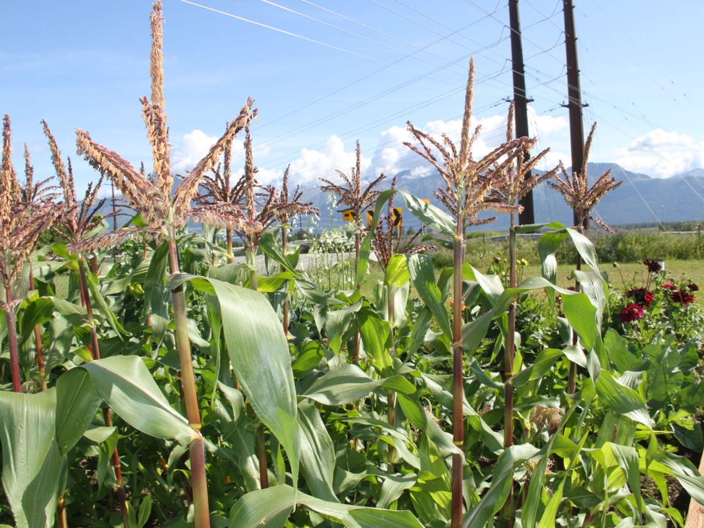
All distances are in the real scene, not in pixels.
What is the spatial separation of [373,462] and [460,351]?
945 mm

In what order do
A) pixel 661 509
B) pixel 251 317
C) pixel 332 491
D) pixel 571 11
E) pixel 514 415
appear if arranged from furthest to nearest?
pixel 571 11 > pixel 514 415 > pixel 661 509 > pixel 332 491 > pixel 251 317

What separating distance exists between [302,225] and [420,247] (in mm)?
4388

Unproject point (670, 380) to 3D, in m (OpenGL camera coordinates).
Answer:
(1.66, -0.61, -2.60)

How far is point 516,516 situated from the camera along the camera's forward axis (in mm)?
1923

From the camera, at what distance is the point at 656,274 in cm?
542

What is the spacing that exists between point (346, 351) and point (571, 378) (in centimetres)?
142

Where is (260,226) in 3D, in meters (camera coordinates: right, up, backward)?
(-0.23, 0.09, -1.22)

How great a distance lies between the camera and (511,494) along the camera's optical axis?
1.88 metres

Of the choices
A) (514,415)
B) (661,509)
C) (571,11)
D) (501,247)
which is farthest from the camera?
(571,11)

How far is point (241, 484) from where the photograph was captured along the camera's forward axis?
5.92 ft

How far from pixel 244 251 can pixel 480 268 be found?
30.8 feet

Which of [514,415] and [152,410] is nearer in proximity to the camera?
[152,410]

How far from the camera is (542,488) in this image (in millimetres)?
1698

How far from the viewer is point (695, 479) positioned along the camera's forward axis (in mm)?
1756

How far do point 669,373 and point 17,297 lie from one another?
10.0 ft

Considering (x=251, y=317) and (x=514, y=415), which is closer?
(x=251, y=317)

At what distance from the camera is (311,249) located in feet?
19.7

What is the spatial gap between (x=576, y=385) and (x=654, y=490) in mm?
655

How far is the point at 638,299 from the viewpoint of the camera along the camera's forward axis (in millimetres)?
4251

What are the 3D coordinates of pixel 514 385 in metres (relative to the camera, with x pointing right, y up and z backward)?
(0.59, -0.44, -1.81)

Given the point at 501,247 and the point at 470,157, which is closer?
the point at 470,157

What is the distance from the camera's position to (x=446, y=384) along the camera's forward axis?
1945 mm
